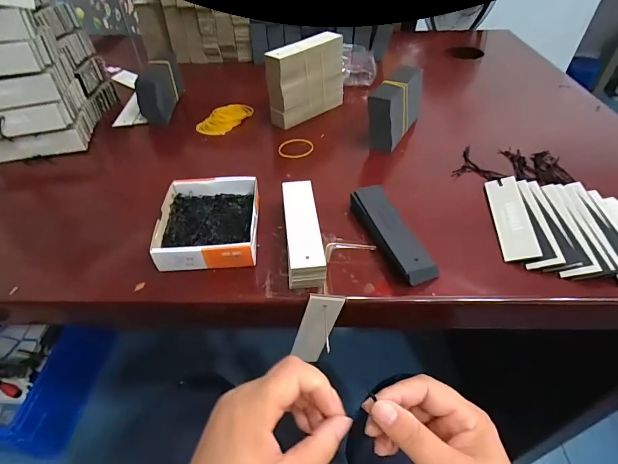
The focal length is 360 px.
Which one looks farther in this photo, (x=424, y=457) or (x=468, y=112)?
(x=468, y=112)

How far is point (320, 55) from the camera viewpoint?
0.531 m

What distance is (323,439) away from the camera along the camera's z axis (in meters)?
0.224

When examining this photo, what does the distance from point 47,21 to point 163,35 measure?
283 millimetres

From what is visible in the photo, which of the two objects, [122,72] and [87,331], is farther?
[87,331]

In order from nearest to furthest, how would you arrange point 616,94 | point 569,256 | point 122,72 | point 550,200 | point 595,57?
point 569,256 → point 550,200 → point 122,72 → point 595,57 → point 616,94

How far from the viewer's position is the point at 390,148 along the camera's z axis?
0.504m

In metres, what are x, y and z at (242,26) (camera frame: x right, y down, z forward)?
(-0.133, -0.403, 0.710)

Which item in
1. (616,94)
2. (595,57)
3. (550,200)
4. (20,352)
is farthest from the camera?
(616,94)

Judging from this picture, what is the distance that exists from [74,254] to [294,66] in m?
0.444

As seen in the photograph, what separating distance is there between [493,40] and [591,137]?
53.7 cm

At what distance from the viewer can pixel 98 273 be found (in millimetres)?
586

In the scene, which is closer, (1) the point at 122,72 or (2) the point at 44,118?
(2) the point at 44,118

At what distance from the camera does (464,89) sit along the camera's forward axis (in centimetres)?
113.8

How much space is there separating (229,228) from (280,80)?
0.241 meters

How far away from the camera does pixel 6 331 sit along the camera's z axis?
0.937 metres

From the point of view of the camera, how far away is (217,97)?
642 mm

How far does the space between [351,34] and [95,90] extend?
0.479 metres

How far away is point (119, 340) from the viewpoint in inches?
44.38

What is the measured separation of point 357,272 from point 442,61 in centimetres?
105.7

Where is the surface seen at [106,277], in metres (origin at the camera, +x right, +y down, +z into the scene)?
(-0.338, 0.075, 0.593)

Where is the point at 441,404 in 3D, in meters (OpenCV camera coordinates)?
(0.086, 0.113, 0.241)

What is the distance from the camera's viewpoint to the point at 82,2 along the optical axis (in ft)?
3.470
